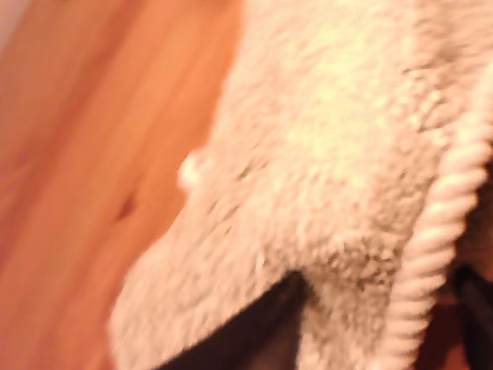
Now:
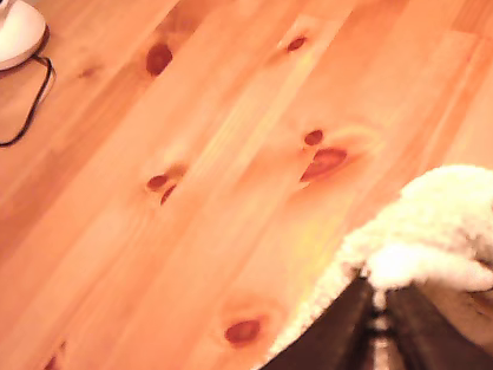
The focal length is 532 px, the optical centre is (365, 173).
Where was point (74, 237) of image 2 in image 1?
[152, 55]
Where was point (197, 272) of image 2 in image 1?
hidden
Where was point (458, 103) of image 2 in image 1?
out of view
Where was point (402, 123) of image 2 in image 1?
out of view
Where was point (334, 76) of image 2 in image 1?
out of view
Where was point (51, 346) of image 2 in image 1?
[129, 182]
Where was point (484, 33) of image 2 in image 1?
out of view
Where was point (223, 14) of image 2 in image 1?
out of view
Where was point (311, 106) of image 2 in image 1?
out of view
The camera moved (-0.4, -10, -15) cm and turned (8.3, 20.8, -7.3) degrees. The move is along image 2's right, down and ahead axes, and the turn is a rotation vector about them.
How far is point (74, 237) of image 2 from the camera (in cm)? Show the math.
In image 1: (152, 55)
Lens distortion: small
Without the rotation = (152, 55) rotated by (-8.3, -20.8, 7.3) degrees = (-95, 70)
Disparity in x = -95 − 74 = -169 px
Pixels from centre = -95 − 365 = -460 px
Depth = (focal length × move right − pixels from centre × move ahead) ÷ disparity = (532 × (-0.4) − (-460) × (-15)) ÷ (-169) = (-212.8 − 6900) ÷ (-169) = -7112.8 ÷ (-169) = 42.1 cm
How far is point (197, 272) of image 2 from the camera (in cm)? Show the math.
In image 1: hidden, so can't triangulate
Depth by eye ≈ 37.4 cm
